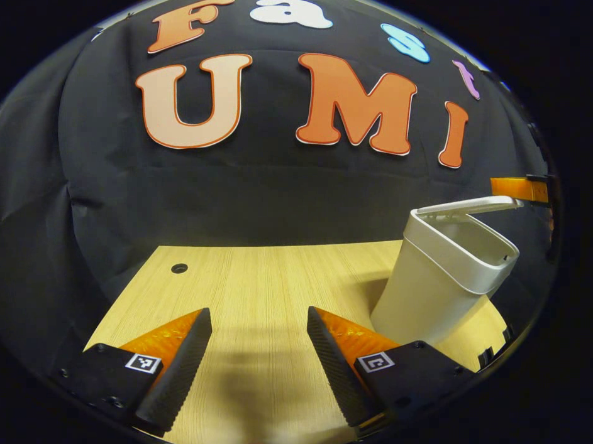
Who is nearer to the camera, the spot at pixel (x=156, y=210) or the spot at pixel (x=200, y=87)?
the spot at pixel (x=200, y=87)
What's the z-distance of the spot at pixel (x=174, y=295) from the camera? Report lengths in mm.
400 mm
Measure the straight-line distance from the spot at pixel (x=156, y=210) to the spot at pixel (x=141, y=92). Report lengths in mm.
400 mm
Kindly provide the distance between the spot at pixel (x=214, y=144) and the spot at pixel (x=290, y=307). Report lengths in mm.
487 mm
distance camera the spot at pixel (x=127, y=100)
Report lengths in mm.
282 mm
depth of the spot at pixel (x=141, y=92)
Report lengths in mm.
287 mm
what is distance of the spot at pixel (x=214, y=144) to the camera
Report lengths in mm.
432 mm
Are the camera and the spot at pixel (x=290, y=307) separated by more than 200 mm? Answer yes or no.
yes
